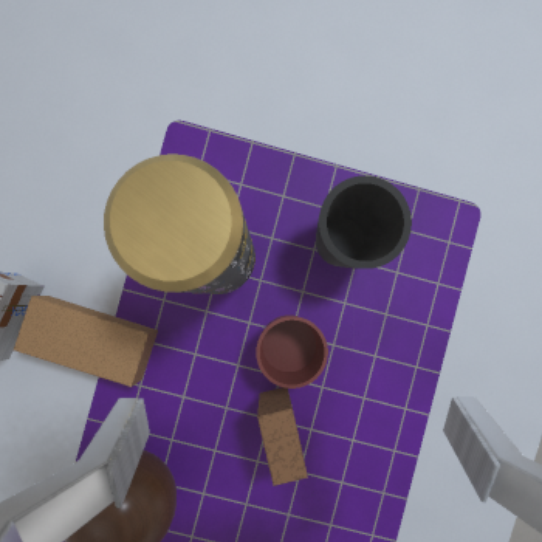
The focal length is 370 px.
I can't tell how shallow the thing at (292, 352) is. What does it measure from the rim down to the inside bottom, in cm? 3 cm
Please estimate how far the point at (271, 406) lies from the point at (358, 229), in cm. 14 cm
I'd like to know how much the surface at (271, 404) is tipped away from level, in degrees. 90°
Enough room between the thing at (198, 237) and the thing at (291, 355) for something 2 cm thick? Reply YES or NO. YES
